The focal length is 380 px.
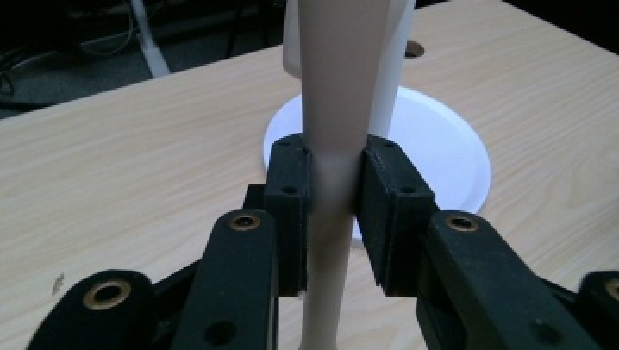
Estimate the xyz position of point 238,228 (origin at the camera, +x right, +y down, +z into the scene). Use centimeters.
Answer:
(-1.4, 1.0, 7.4)

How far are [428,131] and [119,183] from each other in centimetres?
29.2

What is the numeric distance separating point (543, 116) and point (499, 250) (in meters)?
0.42

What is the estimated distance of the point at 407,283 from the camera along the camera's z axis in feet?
0.29

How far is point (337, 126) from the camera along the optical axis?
9.1 centimetres

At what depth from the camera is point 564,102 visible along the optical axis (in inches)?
16.95

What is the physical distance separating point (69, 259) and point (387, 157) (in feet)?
0.90

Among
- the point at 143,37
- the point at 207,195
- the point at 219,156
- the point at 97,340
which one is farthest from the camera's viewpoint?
the point at 143,37

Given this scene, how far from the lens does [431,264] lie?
7.8 cm

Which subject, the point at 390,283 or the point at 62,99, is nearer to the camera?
the point at 390,283

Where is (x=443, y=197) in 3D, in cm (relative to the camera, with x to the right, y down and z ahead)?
(11.3, 1.9, 31.6)

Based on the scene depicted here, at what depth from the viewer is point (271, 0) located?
1097 mm

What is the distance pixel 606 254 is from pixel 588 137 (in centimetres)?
15.2

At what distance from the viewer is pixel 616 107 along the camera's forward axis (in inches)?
16.83

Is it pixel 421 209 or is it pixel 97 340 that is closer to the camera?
pixel 97 340

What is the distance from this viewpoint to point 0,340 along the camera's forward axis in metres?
0.24

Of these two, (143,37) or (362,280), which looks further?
(143,37)

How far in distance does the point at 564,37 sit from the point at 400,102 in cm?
33.3

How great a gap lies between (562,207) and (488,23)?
352 mm

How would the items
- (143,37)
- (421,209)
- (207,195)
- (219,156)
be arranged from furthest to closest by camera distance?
(143,37)
(219,156)
(207,195)
(421,209)

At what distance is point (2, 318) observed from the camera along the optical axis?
9.71 inches

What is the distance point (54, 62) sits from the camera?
1.56 meters

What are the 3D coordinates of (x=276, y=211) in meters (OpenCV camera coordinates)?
(-0.007, 0.008, 0.081)
